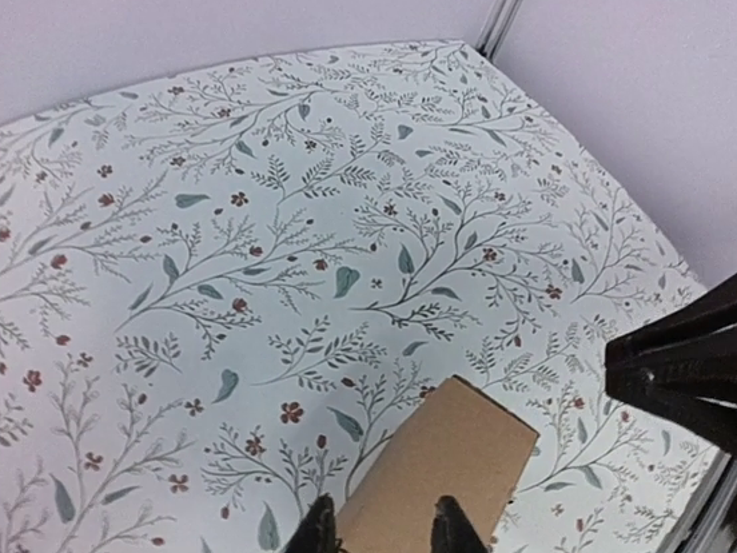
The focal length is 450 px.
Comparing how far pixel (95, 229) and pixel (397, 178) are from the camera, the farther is pixel (397, 178).
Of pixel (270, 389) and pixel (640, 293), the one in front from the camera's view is pixel (270, 389).
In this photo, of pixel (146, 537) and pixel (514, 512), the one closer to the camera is pixel (146, 537).
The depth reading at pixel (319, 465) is 290 millimeters.
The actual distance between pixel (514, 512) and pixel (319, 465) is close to 150 millimeters.
